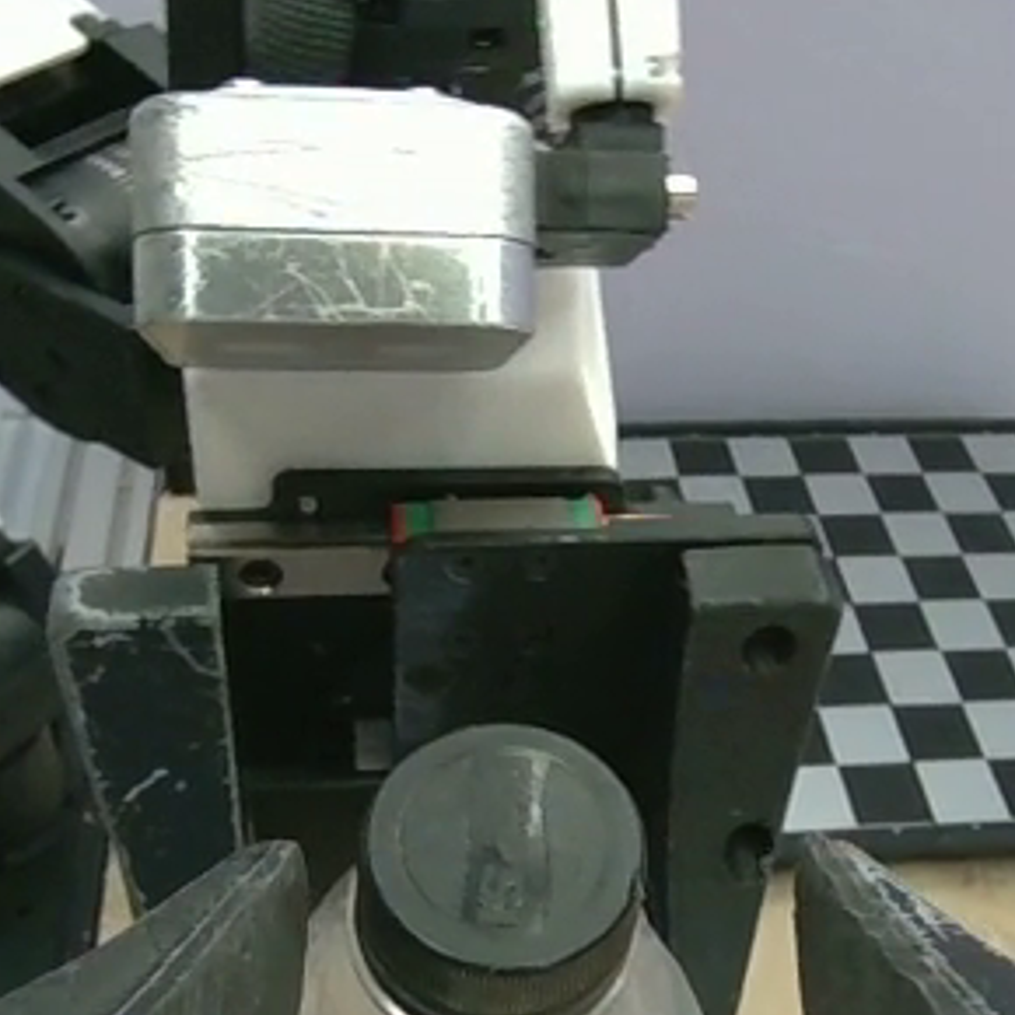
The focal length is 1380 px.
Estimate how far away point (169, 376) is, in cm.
26.9
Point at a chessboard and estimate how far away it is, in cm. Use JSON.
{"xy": [1002, 666], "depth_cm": 68.2}
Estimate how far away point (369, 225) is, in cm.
14.1
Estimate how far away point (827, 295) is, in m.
0.771
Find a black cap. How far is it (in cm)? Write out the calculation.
Pixel: (498, 908)
Endpoints: (363, 869), (638, 898)
Size in pixels = sqrt((638 - 363)^2 + (898 - 869)^2) = 277 px
True size: about 2.7 cm
Distance from the camera = focal length * true size / size in pixels = 1380 * 2.7 / 277 = 13.5 cm
